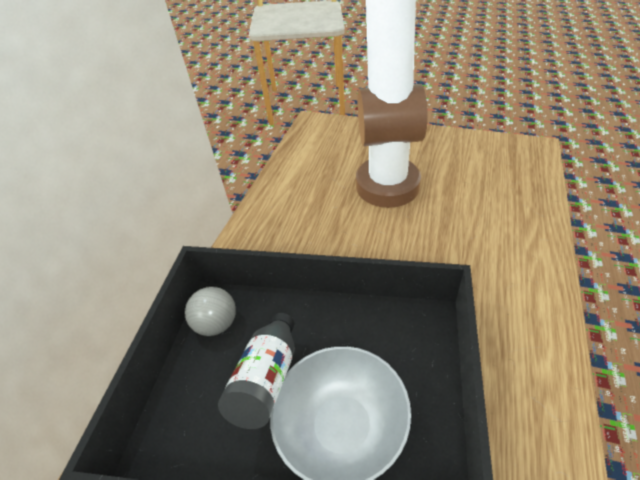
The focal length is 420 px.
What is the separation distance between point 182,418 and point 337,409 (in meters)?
0.185

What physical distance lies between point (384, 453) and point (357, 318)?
0.186m

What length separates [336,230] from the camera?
713 mm

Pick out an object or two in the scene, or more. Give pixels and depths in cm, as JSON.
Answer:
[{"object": "ball", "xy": [210, 311], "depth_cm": 54.6}, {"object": "bottle", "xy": [259, 375], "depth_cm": 43.5}, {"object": "bowl", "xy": [340, 416], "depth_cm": 49.0}]

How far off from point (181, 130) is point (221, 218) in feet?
1.083

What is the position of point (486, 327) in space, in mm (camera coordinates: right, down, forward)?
(229, 120, 559)

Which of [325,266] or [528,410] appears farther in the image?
[325,266]

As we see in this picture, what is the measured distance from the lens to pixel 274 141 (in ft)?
7.000

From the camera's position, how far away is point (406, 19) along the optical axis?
0.569m

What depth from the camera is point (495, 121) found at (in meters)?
2.117

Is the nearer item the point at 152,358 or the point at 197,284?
the point at 152,358

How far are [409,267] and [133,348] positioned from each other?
13.77 inches

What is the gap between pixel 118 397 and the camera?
1.559 feet

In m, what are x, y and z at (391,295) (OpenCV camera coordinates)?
(0.105, 0.081, 0.603)

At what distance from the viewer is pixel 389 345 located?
1.809 ft

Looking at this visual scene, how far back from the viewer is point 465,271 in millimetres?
535

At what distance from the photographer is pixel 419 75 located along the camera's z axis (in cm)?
252.9

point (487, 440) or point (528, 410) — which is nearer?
point (487, 440)
